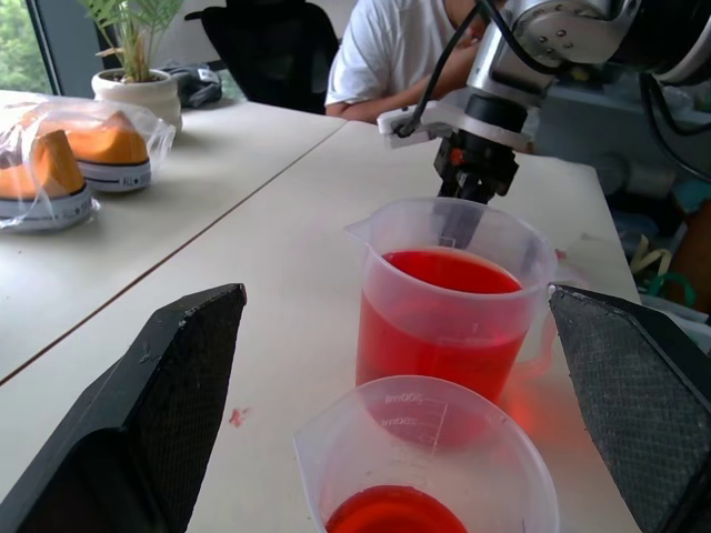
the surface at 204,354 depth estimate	3.0 inches.
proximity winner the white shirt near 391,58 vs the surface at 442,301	The surface at 442,301.
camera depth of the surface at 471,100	12.6 inches.
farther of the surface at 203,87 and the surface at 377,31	The surface at 377,31.
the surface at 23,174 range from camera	13.1 inches.
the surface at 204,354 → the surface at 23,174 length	13.9 inches.
